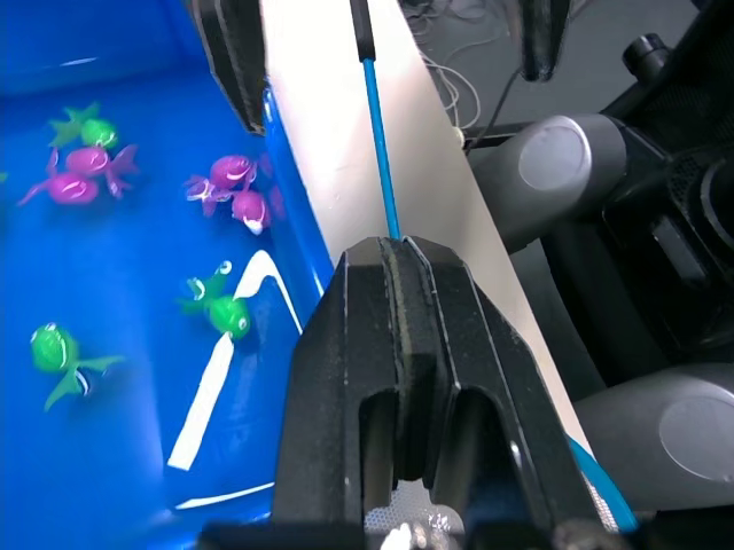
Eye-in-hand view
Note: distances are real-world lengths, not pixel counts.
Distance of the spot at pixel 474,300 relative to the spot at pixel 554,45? about 7.0 cm
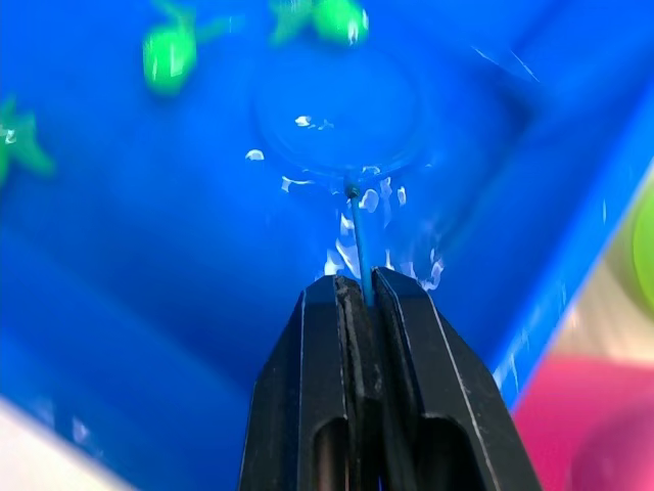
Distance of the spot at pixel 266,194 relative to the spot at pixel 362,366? about 9.4 cm
